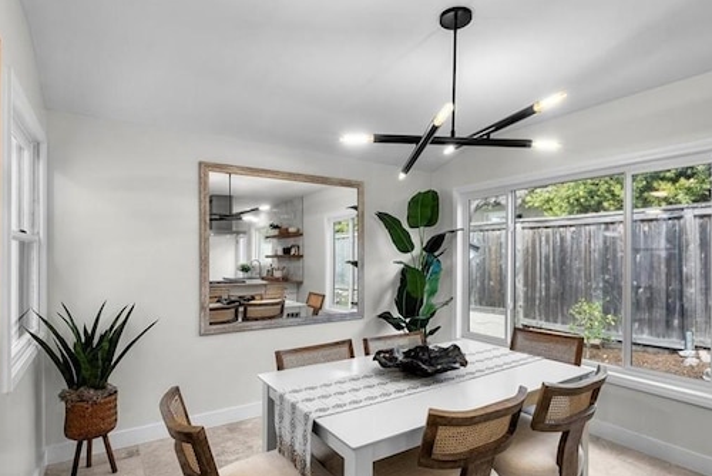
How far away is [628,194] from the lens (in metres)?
3.08

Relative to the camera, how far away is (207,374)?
128 inches

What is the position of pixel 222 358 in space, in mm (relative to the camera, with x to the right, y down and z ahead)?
(-1103, 1006, 3331)

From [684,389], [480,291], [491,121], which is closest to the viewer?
[684,389]

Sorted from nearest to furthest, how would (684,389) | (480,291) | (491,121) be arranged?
(684,389) → (491,121) → (480,291)

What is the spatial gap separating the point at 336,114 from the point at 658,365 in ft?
10.1

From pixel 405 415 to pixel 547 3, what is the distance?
6.87 ft

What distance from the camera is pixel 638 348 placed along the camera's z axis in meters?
3.01

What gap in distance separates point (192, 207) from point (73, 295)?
1018 millimetres

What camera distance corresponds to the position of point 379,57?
8.47 ft

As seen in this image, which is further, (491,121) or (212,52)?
(491,121)

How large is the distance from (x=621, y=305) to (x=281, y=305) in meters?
2.81

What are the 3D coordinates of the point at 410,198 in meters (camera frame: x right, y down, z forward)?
(0.59, -0.41, 4.42)

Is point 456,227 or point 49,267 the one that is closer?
point 49,267

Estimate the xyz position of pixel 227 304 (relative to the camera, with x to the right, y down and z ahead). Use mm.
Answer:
(-1074, 562, 3382)

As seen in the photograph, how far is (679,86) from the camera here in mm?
2745

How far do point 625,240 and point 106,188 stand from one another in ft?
12.7

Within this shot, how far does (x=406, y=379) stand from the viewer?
6.83ft

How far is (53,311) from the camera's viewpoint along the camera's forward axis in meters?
2.70

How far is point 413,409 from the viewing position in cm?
169

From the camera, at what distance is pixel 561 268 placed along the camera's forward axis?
3.54 meters

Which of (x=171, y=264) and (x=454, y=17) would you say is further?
(x=171, y=264)

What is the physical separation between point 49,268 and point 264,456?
6.59 feet
